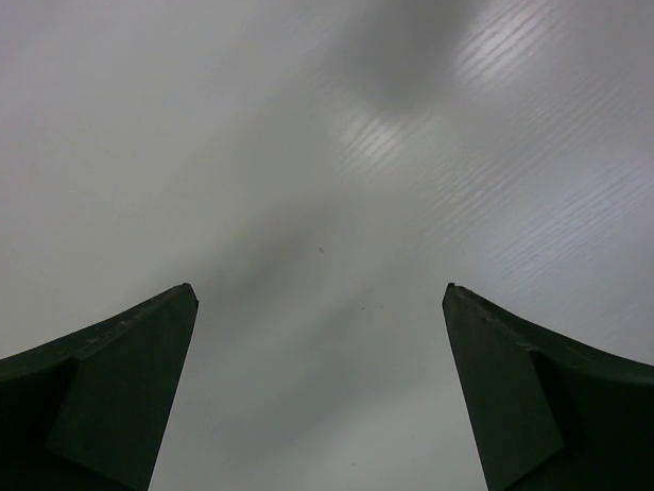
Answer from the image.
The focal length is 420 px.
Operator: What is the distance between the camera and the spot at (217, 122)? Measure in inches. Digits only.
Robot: 9.4
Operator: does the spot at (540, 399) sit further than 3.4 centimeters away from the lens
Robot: yes
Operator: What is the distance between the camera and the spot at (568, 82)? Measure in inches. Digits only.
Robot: 9.0
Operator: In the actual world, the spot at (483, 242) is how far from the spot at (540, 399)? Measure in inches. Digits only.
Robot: 6.8
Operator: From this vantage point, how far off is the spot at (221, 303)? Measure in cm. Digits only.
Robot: 25.3
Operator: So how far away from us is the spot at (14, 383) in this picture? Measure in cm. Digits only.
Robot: 6.9
